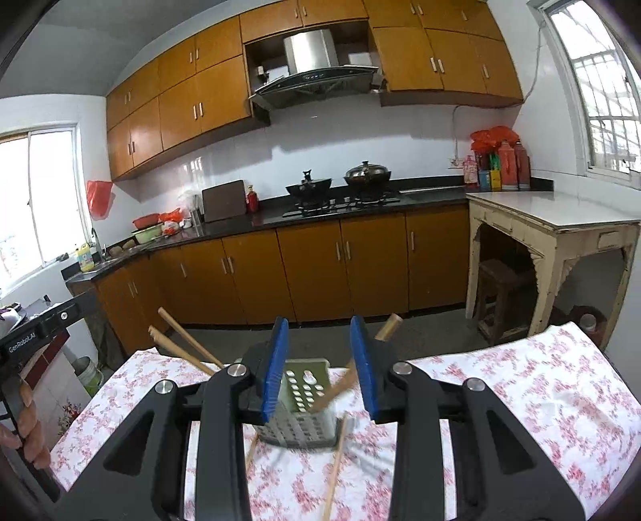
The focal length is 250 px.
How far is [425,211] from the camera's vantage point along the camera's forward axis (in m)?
1.307

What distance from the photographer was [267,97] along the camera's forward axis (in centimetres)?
139.4

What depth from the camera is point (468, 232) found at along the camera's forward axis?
130.8 centimetres

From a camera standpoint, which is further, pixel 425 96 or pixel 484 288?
pixel 425 96

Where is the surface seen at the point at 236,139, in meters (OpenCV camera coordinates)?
(-0.706, -1.025, 1.831)

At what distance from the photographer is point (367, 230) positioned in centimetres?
139.2

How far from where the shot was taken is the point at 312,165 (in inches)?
72.27

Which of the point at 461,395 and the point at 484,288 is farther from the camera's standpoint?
the point at 484,288

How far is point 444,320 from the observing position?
144.6 cm

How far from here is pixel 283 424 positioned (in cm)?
27.9

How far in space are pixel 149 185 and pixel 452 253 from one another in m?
2.799

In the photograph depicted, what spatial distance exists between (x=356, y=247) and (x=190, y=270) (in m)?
1.184

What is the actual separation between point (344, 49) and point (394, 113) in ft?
2.318

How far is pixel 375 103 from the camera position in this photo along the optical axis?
1608mm

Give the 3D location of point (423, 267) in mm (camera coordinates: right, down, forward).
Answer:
(635, 46, 1433)

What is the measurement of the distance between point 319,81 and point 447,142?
1.098 m

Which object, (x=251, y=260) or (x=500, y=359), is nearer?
(x=500, y=359)

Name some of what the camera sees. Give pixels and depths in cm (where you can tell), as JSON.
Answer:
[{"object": "perforated metal utensil holder", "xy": [301, 405], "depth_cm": 33.7}, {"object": "cream side table", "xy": [552, 224]}, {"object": "chopstick", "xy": [386, 328]}, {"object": "flowered tablecloth", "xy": [521, 384]}]
